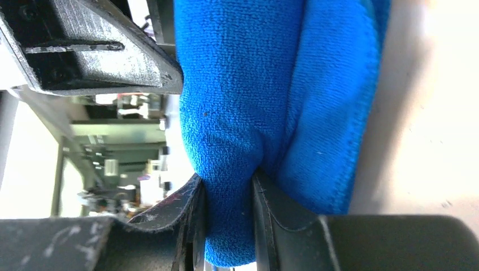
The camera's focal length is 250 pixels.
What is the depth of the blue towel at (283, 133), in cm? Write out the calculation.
Real size ≈ 7.6 cm
Endpoints: (182, 133), (362, 133)
Size in the image = 362 − 182 = 180 px
Depth = focal length × real size / size in the image = 250 × 7.6 / 180 = 10.6 cm
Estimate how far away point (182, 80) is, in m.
0.124
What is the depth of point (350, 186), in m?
0.092
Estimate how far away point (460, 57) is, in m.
0.064
